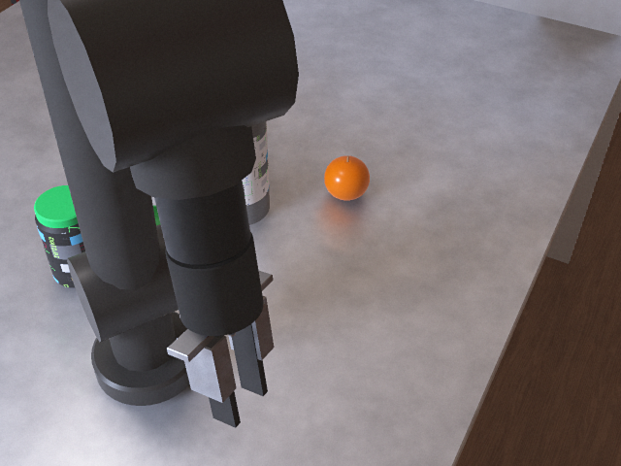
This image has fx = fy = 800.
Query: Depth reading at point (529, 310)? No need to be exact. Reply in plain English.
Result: 188 centimeters or so.
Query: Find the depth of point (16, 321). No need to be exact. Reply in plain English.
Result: That's 104 centimeters.
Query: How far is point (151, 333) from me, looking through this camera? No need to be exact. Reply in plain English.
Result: Its depth is about 90 centimeters.
